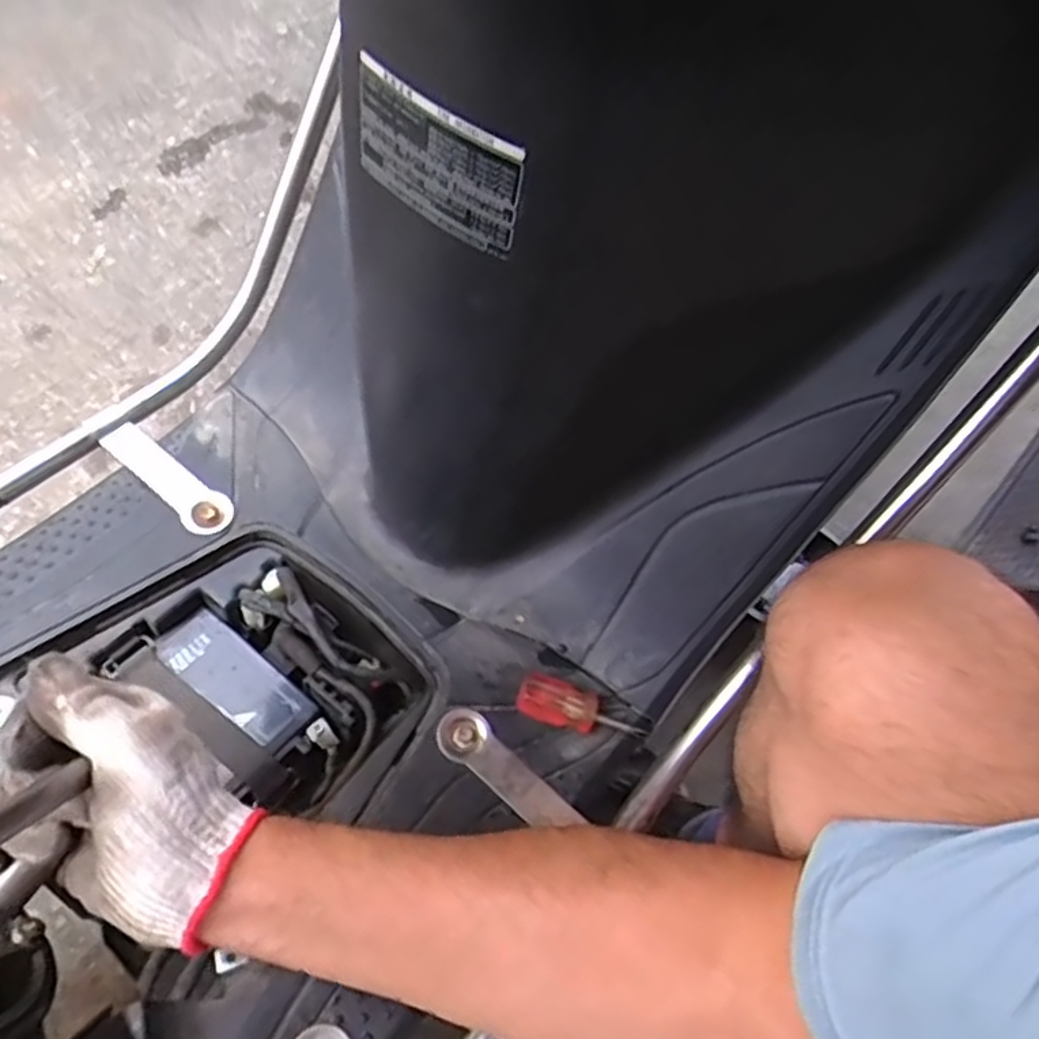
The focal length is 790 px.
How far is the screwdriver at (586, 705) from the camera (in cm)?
50.2
